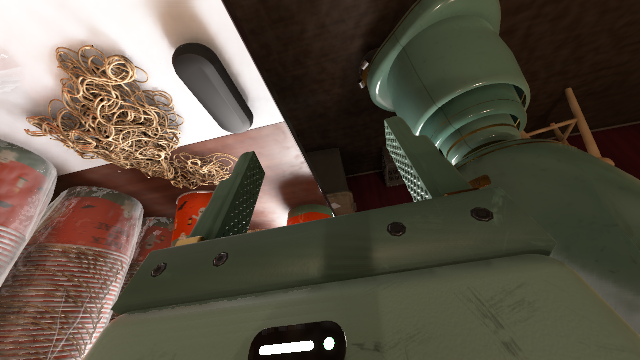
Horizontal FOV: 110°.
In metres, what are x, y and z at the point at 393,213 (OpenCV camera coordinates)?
(0.020, 0.009, 0.063)

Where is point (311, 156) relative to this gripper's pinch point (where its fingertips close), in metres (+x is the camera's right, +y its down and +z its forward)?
(-0.058, -0.139, 1.390)

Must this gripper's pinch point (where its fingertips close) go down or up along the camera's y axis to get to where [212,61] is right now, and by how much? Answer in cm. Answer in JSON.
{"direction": "up", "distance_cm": 11.8}

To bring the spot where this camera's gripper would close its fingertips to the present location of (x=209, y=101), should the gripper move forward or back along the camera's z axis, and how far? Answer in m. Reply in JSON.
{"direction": "forward", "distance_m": 0.152}

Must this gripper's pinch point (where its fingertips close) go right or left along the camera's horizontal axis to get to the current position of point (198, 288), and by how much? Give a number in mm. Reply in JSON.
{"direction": "left", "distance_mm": 32}

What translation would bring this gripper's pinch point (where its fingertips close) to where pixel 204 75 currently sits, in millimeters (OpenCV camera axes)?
(-139, -104, 120)

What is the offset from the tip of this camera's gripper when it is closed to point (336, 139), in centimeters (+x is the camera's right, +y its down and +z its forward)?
(10.8, -24.5, 133.5)

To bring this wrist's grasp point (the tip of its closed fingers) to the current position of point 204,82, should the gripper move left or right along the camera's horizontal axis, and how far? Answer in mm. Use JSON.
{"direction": "left", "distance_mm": 143}

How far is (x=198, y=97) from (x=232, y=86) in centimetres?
4.7

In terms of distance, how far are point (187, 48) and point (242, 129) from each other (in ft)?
0.401

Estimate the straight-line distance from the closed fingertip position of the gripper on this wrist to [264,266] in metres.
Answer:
0.102

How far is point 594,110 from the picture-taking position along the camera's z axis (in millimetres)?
1405

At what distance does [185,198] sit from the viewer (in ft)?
1.812

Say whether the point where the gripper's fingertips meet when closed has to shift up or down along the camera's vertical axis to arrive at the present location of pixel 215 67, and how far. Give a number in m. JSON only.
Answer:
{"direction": "up", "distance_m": 0.113}

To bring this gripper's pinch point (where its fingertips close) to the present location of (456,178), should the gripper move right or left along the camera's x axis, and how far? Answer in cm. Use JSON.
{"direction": "right", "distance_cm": 5.1}

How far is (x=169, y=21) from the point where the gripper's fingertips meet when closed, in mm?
247

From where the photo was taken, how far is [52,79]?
0.297 meters

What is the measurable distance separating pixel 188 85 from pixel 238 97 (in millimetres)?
60

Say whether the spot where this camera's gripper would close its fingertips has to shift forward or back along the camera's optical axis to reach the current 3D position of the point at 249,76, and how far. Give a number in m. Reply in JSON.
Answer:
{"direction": "forward", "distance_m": 0.159}

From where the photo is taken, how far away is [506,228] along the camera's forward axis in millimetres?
51
